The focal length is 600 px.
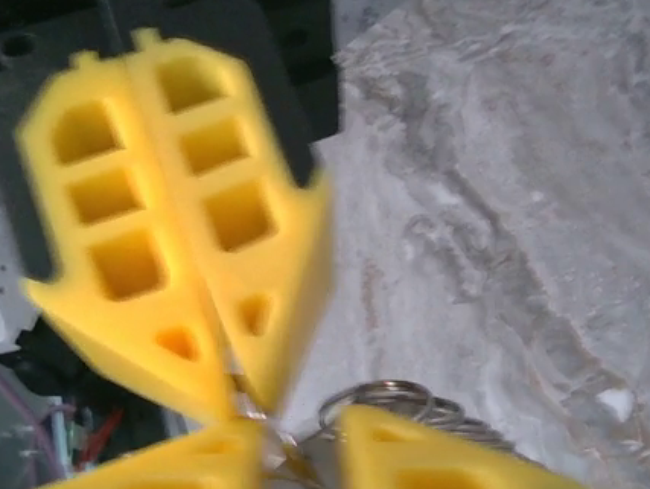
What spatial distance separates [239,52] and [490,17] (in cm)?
63.3

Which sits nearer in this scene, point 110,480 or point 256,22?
point 110,480

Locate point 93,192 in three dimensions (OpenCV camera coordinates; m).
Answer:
(-0.037, -0.008, 0.094)

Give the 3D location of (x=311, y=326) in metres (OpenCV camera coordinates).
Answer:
(-0.002, 0.014, 0.104)

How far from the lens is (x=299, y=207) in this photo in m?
0.095

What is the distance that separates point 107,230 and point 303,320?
35 millimetres

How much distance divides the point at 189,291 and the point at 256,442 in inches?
0.96

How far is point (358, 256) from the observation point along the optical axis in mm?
553

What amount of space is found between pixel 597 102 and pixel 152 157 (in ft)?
1.723

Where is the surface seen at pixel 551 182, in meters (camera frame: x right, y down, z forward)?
(0.190, -0.053, 0.507)

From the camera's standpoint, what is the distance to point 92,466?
1.751 ft

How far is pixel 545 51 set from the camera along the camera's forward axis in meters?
0.594

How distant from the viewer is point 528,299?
0.459 metres

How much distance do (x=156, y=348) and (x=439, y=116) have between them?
21.93 inches

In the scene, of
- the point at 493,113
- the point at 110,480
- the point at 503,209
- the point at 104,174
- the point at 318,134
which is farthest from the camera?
the point at 493,113

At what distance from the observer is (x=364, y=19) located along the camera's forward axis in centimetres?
81.2

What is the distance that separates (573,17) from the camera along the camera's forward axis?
602 millimetres

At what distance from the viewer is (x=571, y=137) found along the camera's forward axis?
0.523 m

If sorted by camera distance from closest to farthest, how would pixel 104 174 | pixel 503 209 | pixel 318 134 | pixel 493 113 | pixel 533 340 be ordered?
pixel 104 174
pixel 318 134
pixel 533 340
pixel 503 209
pixel 493 113

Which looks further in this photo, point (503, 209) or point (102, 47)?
point (503, 209)

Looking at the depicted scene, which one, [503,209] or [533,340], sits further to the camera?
[503,209]

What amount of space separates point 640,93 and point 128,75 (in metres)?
0.529

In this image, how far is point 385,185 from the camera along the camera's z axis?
587 millimetres
